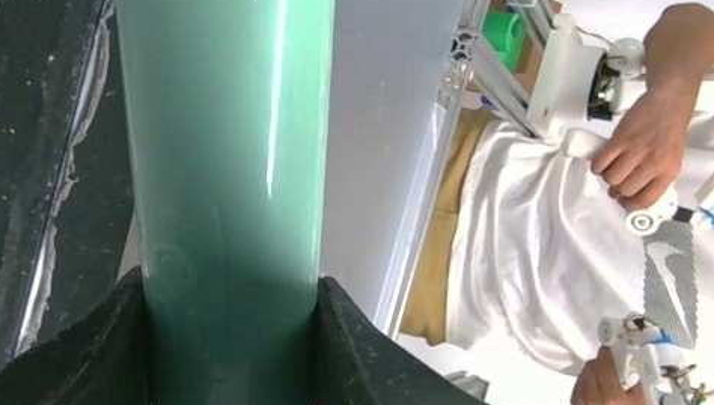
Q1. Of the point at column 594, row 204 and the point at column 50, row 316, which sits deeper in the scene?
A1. The point at column 594, row 204.

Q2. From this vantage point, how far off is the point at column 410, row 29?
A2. 61.0 cm.

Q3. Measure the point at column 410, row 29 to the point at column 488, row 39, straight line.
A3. 21.3 cm.

